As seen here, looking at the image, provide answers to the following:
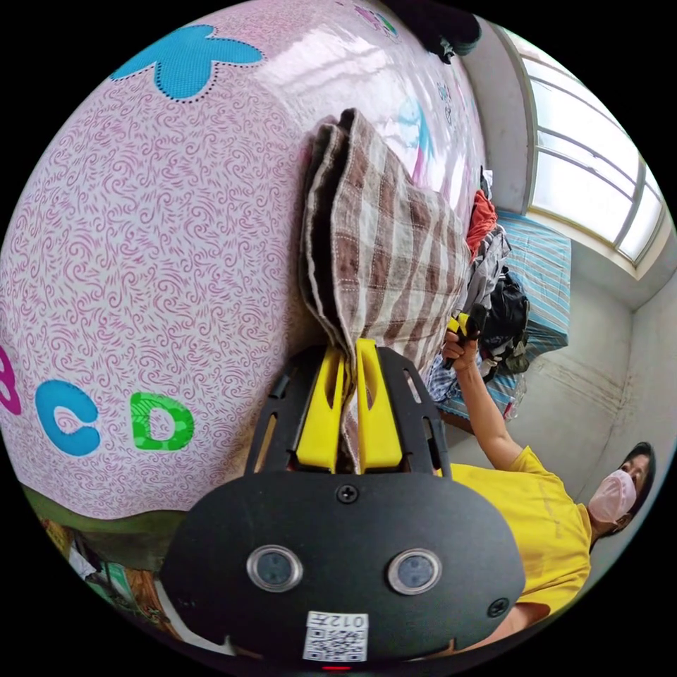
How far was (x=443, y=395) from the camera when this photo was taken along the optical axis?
120.4 cm

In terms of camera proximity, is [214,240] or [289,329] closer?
[214,240]

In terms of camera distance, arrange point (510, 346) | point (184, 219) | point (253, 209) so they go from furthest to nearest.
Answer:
point (510, 346)
point (253, 209)
point (184, 219)

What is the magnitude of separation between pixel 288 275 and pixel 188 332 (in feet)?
0.256

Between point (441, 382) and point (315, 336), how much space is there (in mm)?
1208

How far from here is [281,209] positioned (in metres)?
0.114

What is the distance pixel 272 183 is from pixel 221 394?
14.6 centimetres

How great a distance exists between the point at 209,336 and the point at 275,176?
0.112 m

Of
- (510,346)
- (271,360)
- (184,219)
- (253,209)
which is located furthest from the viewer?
(510,346)

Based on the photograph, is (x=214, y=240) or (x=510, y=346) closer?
(x=214, y=240)

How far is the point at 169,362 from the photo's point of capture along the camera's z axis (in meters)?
0.090

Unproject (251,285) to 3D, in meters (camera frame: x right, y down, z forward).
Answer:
(-0.057, -0.038, 0.118)

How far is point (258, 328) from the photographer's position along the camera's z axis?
0.429 feet

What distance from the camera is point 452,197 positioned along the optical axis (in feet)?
1.300

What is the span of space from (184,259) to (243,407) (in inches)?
4.24

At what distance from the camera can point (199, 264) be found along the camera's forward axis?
0.291 ft

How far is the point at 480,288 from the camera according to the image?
2.690 ft

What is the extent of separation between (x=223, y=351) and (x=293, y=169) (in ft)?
0.443

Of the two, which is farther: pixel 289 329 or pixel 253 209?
pixel 289 329

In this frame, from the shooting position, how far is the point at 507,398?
1.417m

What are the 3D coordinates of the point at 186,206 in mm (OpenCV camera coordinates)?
(-80, -72, 70)

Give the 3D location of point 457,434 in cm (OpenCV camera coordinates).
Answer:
(140.0, 107.4, 198.6)

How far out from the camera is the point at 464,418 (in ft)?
5.234
